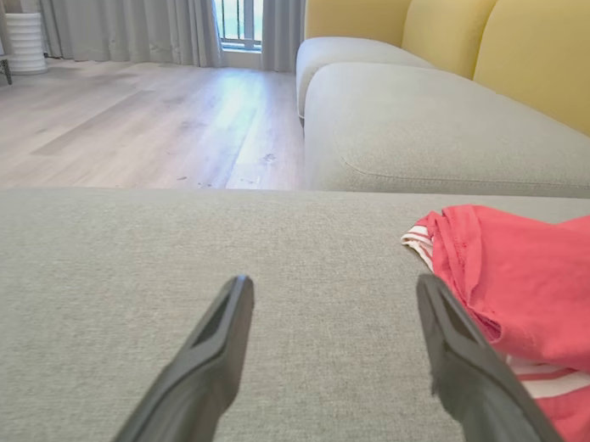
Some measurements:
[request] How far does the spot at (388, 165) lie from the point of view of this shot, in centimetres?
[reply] 59.5
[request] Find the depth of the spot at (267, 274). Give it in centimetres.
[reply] 26.5
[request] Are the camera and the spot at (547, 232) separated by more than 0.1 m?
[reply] Yes
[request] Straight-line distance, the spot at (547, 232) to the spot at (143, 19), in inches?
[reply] 148.9
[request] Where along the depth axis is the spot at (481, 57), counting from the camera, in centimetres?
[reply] 146.0
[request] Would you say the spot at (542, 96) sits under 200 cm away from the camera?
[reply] Yes
